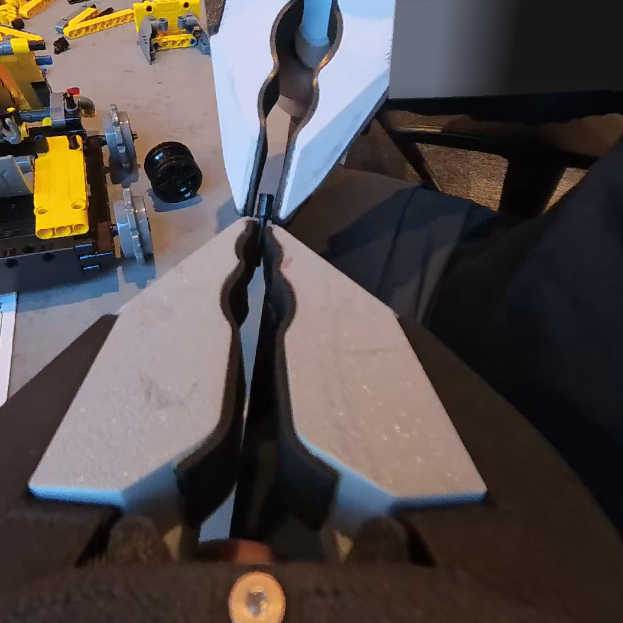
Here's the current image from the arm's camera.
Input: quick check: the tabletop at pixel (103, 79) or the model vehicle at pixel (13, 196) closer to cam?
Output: That would be the model vehicle.
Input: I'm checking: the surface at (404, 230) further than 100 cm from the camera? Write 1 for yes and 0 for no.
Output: 0
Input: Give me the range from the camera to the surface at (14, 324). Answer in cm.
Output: 21.7 cm, roughly.
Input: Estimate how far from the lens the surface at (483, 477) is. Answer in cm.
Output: I'd say 7.1 cm.
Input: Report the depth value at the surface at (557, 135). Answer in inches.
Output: Estimated at 17.5 in.
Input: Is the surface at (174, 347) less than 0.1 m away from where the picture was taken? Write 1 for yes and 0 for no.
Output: 1
